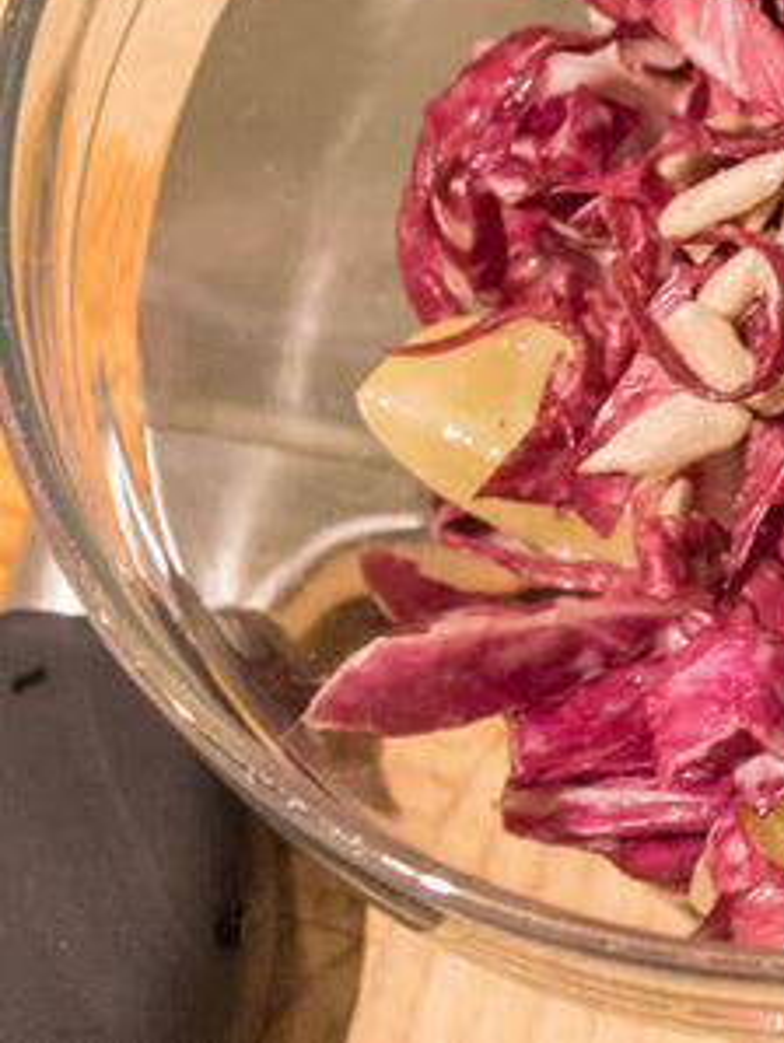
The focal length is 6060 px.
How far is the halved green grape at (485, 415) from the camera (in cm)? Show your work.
Edge pixels: (360, 386), (633, 559)
Physical span ≈ 2.5 cm
Apparent span = sqrt((633 - 360)^2 + (559 - 386)^2) = 323 px
Distance = focal length * physical span / apparent span = 6060 * 2.5 / 323 = 46.9 cm
